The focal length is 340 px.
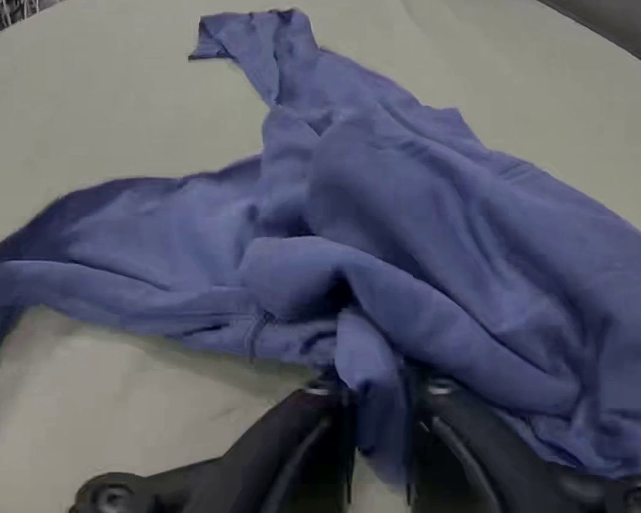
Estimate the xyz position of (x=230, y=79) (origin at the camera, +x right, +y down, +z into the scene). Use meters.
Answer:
(-0.088, -0.159, 0.280)

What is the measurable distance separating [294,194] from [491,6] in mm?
637

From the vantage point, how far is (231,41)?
1.028 feet

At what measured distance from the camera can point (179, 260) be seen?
0.575 feet

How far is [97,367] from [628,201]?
0.37 metres

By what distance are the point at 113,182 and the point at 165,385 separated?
0.15 meters

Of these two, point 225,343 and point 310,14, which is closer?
point 225,343

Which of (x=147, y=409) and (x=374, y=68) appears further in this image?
(x=374, y=68)

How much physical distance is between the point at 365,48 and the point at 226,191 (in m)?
0.24

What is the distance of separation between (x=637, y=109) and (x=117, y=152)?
0.58 meters

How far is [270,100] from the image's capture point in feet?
0.77

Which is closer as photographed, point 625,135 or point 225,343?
point 225,343

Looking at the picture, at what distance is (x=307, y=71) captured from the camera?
26.2 centimetres

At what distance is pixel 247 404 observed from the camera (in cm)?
13.7

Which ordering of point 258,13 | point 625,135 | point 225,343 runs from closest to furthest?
point 225,343
point 625,135
point 258,13

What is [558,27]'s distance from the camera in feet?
1.44

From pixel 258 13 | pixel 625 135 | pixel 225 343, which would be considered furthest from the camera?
pixel 258 13

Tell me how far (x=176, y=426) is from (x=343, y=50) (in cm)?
34.9

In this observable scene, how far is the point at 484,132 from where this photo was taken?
0.770 feet

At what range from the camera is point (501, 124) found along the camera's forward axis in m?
0.24

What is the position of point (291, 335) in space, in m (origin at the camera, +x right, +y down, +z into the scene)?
(-0.013, 0.033, 0.143)

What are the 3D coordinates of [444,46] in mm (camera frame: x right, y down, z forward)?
(140, -246, 328)

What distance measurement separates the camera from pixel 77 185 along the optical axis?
213 millimetres
